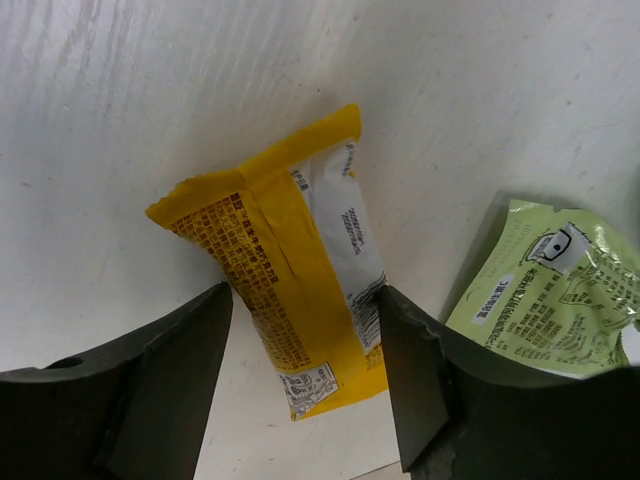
Is point [227, 158] set back farther from the camera than point [124, 16]?
(1) No
(2) Yes
2
Which has the larger distance to the camera, point [622, 243] or point [394, 387]?
(1) point [394, 387]
(2) point [622, 243]
2
What's the range from the camera to point [622, 353]?
(1) 0.192 m
(2) 0.089 m
(3) 0.415 m
(4) 0.041 m
1
More than 0.18 m between the camera and point [540, 52]?
(1) No
(2) Yes
1
What's the spatial distance between point [124, 16] and point [622, 243]?
(1) 0.195 m
(2) 0.092 m
1
If you stretched a string from point [540, 52] straight to point [227, 158], how long would it be?
(1) 0.073 m
(2) 0.104 m
2
